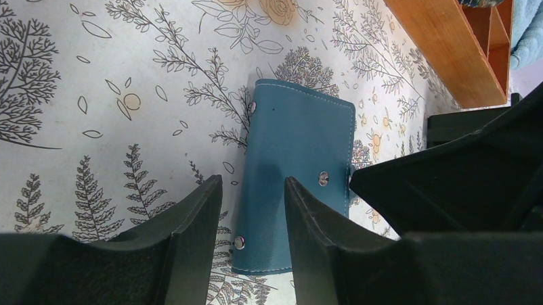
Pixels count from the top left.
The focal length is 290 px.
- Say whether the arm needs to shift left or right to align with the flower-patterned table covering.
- Left.
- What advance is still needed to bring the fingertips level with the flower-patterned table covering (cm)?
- Approx. 2.5cm.
